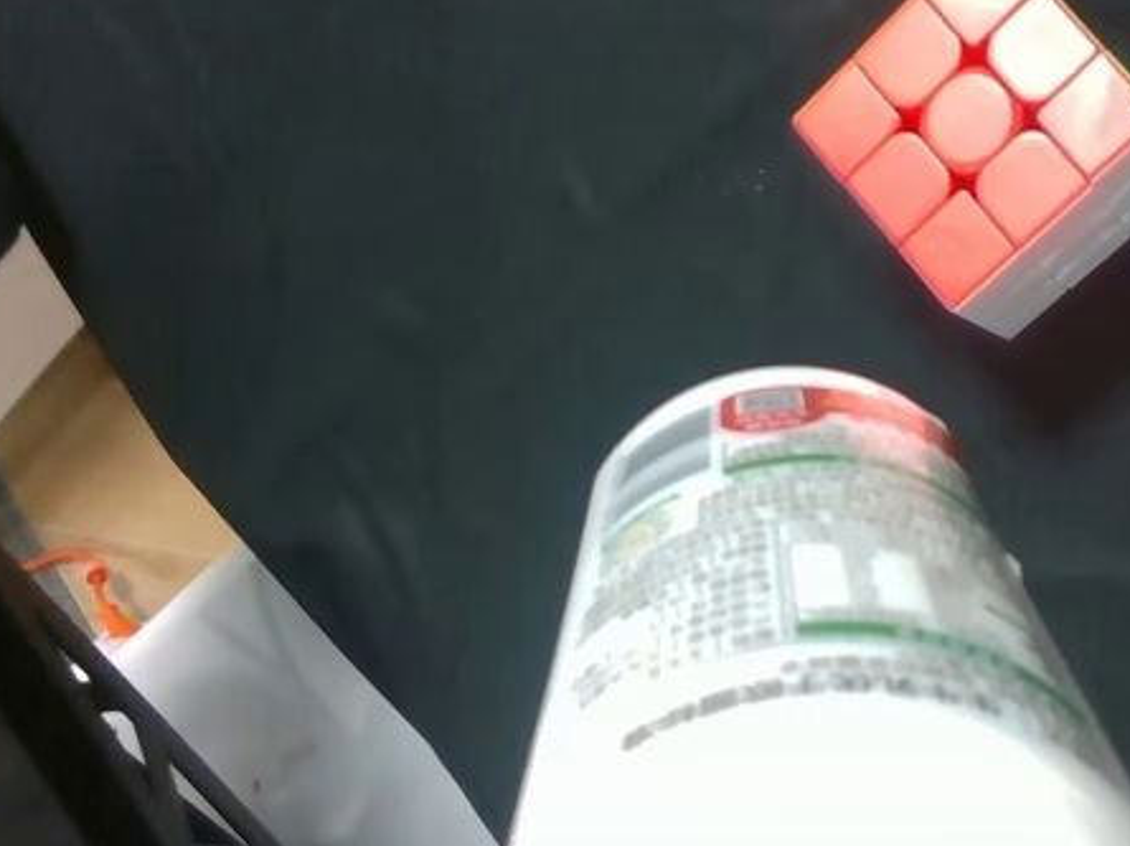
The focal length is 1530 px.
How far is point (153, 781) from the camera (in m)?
0.51
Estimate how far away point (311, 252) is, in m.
0.44
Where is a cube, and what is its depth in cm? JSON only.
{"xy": [986, 128], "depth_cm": 31.3}
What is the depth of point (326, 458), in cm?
44.0
